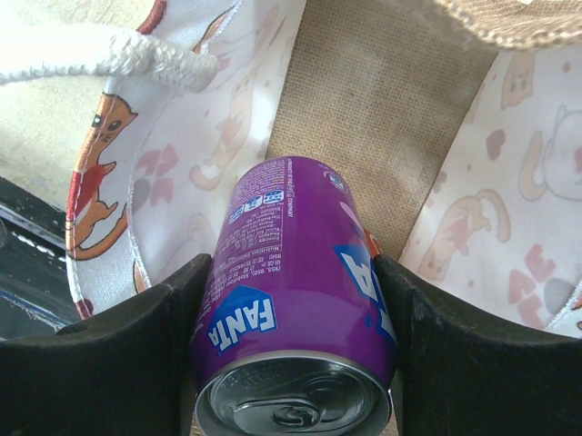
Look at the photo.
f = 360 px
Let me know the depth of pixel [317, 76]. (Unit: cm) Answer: 21.6 cm, roughly.
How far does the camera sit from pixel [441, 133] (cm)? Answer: Depth: 22.9 cm.
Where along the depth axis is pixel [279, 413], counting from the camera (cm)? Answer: Estimated at 9.4 cm.
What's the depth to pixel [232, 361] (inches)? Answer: It's roughly 3.3 in from the lens.
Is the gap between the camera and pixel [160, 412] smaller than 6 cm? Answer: No.
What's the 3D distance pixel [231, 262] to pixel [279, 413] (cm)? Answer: That's roughly 4.4 cm.
